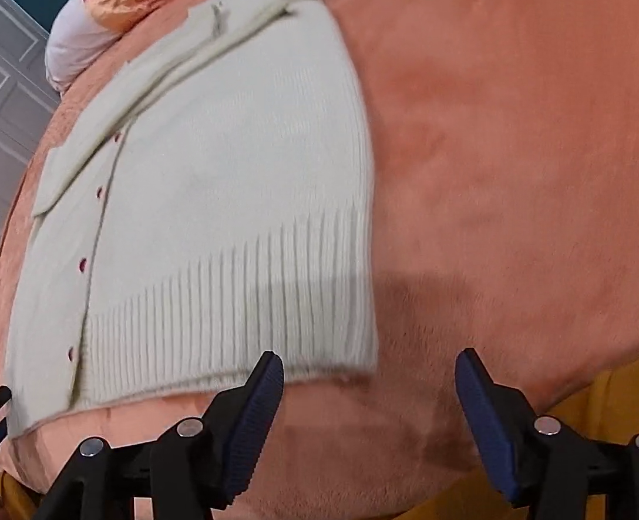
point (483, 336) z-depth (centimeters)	11.5
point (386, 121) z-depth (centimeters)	17.3
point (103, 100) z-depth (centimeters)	42.6
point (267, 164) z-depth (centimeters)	18.3
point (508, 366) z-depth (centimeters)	10.7
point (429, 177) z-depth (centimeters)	14.9
